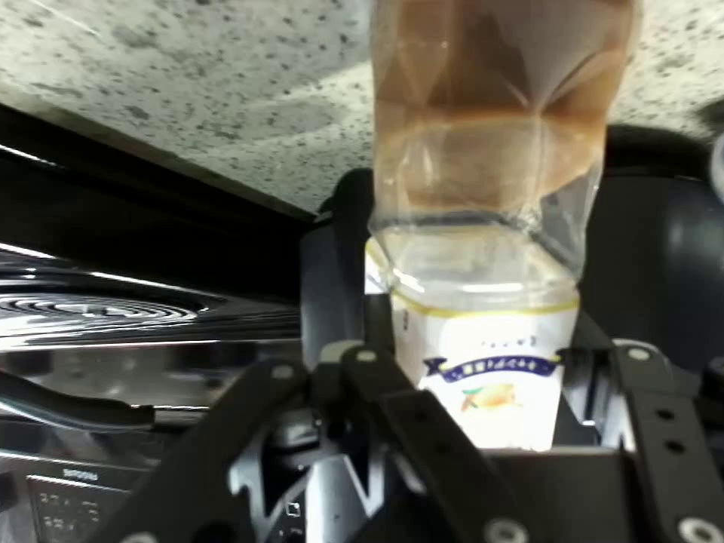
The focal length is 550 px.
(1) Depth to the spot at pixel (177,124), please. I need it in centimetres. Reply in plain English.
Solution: The depth is 25.7 centimeters.
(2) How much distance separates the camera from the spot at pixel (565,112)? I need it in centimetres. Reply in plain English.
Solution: That's 14.1 centimeters.
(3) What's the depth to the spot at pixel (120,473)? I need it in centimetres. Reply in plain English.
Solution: Around 61.2 centimeters.
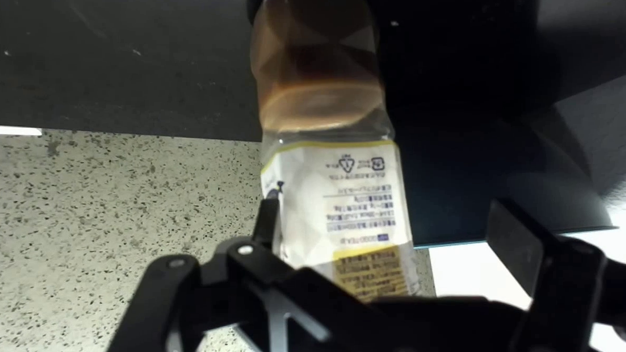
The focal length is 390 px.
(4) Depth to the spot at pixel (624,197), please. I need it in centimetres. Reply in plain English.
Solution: The depth is 37.0 centimeters.
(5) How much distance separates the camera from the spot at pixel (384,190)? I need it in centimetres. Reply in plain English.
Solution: That's 16.0 centimeters.
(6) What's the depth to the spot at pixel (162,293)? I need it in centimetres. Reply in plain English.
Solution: Around 9.5 centimeters.
